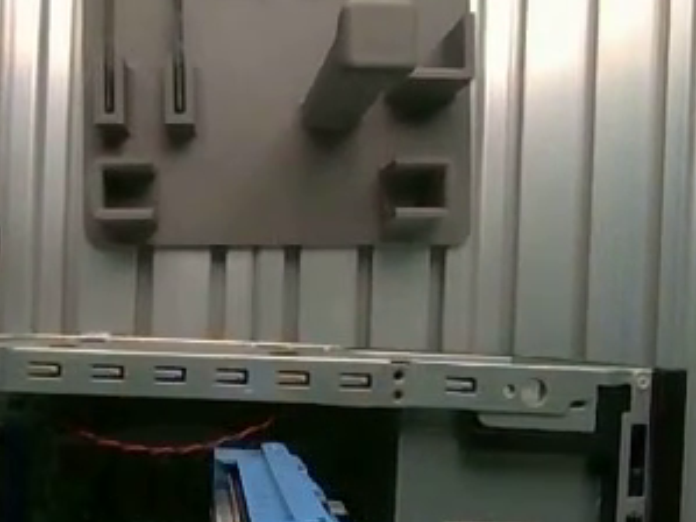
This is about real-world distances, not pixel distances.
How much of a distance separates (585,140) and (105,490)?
0.321m

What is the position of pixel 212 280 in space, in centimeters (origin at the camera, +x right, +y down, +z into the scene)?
(-7.4, 1.1, 49.7)

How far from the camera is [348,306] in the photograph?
1.656 feet

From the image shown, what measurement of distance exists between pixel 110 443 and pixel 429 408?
194mm

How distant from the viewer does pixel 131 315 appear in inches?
19.17

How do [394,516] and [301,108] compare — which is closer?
[394,516]

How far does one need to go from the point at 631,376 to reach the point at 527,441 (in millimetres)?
44

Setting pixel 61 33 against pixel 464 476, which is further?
pixel 61 33

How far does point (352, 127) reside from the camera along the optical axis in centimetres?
50.3

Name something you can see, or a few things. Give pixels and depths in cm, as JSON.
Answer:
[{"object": "grey fixture plate", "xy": [271, 24], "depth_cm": 50.3}]

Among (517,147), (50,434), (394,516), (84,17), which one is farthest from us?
(517,147)

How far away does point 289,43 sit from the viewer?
1.654 ft

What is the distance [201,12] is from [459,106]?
14.7cm

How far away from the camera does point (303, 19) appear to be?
506 mm

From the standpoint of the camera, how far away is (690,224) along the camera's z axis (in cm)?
53.7

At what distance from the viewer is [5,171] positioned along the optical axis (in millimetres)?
483

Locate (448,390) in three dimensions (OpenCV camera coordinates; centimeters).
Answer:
(3.5, 4.7, 33.5)

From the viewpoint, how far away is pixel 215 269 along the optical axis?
498mm
